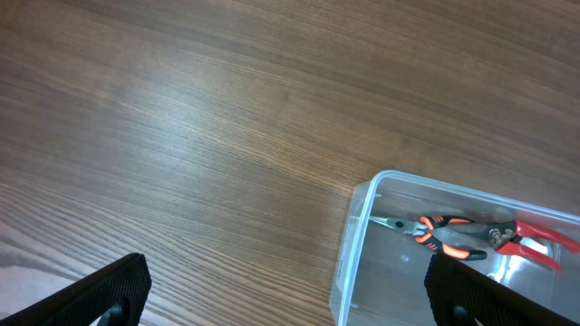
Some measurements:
### Distance the end effector must still advance to come level with the pliers at (502, 234), in cm?
21.4

### Lateral offset direction of the pliers at (502, 234) relative to the TCP: left or right?
right

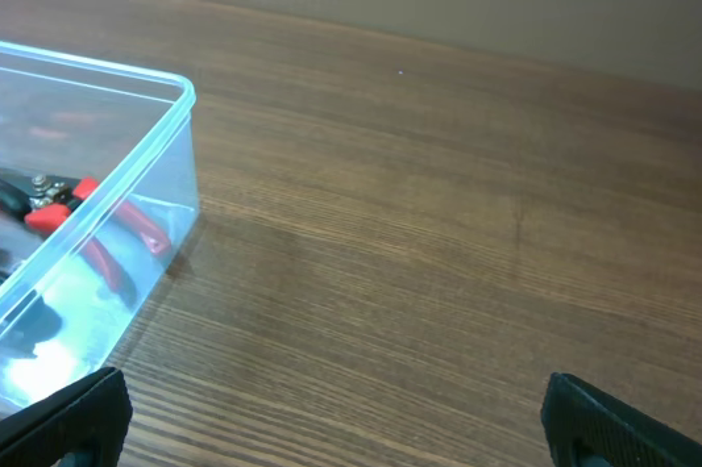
### Distance the end effector must still advance to come level with the container at (33, 111), in cm?
21.8

### Lateral offset direction of the container at (33, 111) relative to the TCP: left or right?
left

